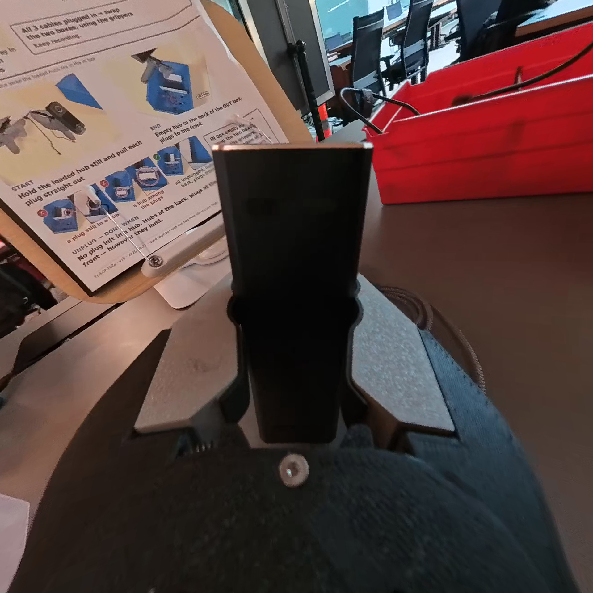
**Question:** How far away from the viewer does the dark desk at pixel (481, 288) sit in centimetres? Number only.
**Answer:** 21.2

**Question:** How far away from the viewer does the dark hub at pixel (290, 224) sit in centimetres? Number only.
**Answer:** 8.7

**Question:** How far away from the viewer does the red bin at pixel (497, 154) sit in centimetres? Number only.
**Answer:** 25.2

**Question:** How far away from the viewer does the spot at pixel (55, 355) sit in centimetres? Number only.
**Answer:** 35.9

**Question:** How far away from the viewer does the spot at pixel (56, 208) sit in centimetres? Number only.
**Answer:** 22.7

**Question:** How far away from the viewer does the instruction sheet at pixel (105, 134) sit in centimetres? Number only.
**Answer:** 24.5

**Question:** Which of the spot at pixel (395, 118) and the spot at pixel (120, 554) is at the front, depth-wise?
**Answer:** spot at pixel (120, 554)

